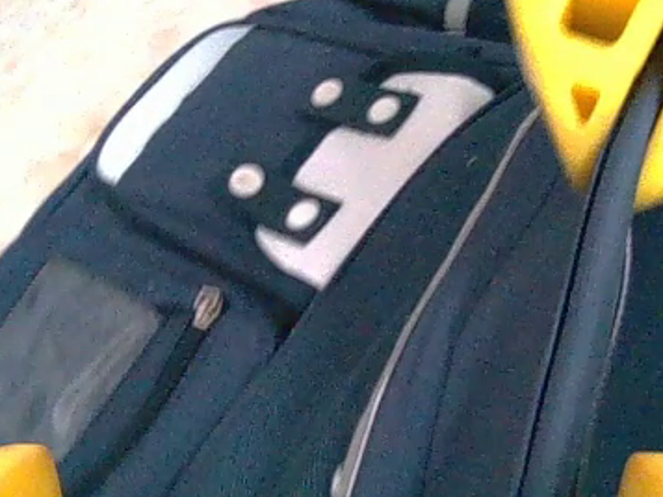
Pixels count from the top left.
Operator: How far does the camera sit from pixel (392, 269)? Reply in plain English.
Robot: Pixel (392, 269) lies at roughly 26.4 cm from the camera.
Operator: How far from the camera would you say pixel (413, 86) is? Reply in plain English.
Robot: Relative to the camera, pixel (413, 86) sits at a depth of 32.4 cm.
Operator: Which is farther out, pixel (442, 21) or pixel (662, 108)? Reply in plain English.
Robot: Comparing how far pixel (442, 21) and pixel (662, 108) are from the camera, the farther is pixel (442, 21).
Operator: 20 cm — is pixel (405, 60) closer than that to the camera?
Robot: nope
